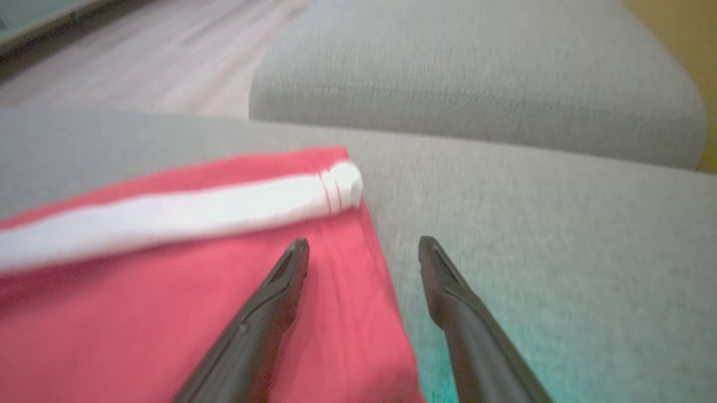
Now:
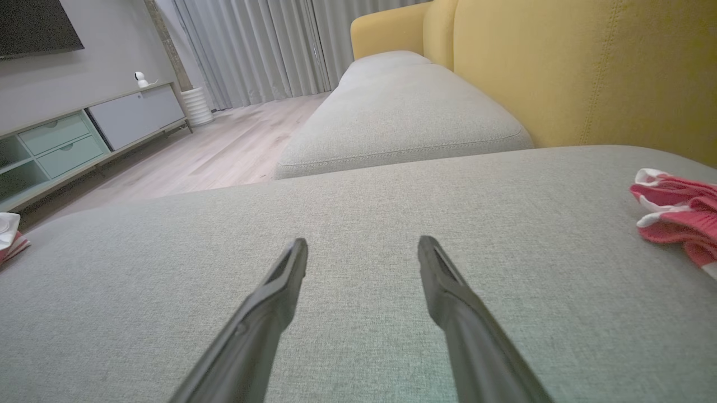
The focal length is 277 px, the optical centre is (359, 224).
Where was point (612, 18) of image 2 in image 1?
out of view
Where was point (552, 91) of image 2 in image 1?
out of view
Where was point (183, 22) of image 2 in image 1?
out of view
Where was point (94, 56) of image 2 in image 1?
out of view
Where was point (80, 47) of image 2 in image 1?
out of view
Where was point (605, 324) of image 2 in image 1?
out of view
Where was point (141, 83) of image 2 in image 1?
out of view
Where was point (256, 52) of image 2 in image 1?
out of view
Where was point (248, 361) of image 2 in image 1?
on the gripper
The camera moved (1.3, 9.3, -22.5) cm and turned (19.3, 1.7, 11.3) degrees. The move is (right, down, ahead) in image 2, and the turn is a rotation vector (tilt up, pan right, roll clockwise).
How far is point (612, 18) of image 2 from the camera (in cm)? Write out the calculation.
Match in image 1: out of view, so can't triangulate
Depth ≈ 37.2 cm
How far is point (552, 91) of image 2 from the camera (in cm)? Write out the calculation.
Match in image 1: out of view, so can't triangulate
Depth ≈ 50.8 cm
